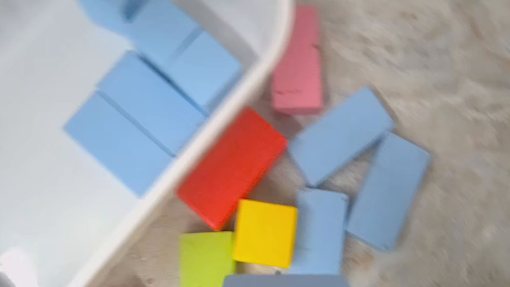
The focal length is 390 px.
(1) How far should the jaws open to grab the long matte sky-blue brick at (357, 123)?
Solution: About 30 millimetres.
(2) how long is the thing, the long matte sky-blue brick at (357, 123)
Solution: About 62 millimetres.
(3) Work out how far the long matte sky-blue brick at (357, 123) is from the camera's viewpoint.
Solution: About 233 millimetres.
